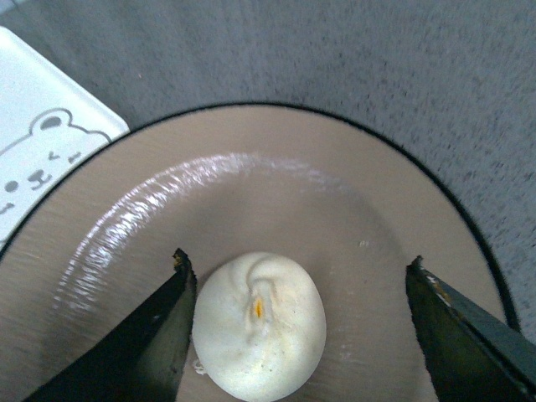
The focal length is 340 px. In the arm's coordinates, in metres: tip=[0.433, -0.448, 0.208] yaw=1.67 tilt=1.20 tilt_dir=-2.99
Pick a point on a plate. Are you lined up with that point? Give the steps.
Plate: pixel (219, 183)
Spot straight below the gripper: (300, 312)
Error right in the picture ~ -0.043 m
Error up in the picture ~ 0.083 m
Picture right, in the arm's axes = (cos(yaw), sin(yaw)) = (cos(1.67), sin(1.67)) = (-0.099, 0.995)
Picture up, in the arm's axes = (-sin(yaw), cos(yaw)) = (-0.995, -0.099)
Move = error right * picture right + error up * picture up = -0.043 * (-0.099, 0.995) + 0.083 * (-0.995, -0.099) = (-0.078, -0.051) m
New position = tip + move = (0.433, -0.448) + (-0.078, -0.051) = (0.355, -0.499) m
Distance to move = sqrt((-0.078)**2 + (-0.051)**2) = 0.093 m
Lined up (within 0.02 m)? 0.093 >= 0.02, so no
